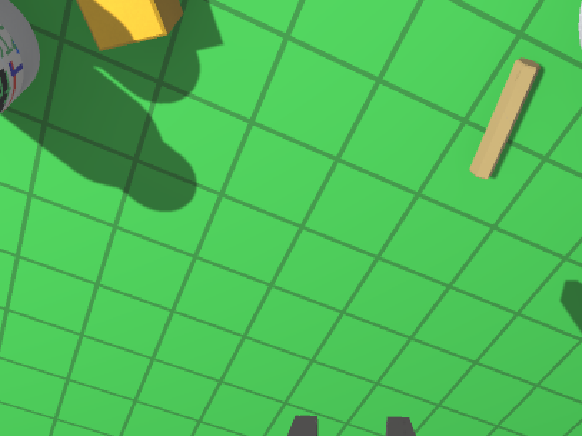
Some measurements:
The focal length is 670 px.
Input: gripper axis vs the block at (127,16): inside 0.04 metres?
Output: no
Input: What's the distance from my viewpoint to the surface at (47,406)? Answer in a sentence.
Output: That's 0.378 metres.
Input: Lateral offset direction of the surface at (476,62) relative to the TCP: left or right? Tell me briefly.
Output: Right, no doubt.
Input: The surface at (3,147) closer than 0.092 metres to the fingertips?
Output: no
